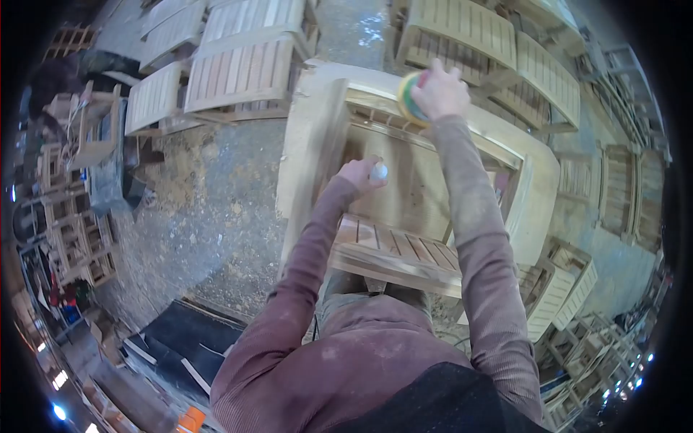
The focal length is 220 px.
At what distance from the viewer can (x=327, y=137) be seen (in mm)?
405

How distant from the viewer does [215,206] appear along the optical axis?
4.210ft

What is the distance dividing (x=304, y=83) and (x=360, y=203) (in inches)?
18.01

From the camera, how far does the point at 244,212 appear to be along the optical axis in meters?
1.281

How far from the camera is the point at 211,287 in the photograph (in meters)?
1.451

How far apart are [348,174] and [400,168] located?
372 mm

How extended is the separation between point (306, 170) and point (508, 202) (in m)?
0.455

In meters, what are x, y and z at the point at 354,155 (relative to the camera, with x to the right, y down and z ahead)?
(0.049, -0.203, 0.693)

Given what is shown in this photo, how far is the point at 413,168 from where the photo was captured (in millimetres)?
690

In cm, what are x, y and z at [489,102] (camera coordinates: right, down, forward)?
(85.3, -66.4, 92.6)

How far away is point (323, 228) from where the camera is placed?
1.195 feet

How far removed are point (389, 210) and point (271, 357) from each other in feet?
1.987

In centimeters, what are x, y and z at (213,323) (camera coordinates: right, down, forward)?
(-94.5, 78.5, 133.5)

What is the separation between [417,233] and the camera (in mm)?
717

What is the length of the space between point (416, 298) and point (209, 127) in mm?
1449

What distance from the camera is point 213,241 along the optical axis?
1.352m

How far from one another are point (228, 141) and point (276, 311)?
122.9 cm

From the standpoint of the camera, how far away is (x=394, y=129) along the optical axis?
0.633 metres
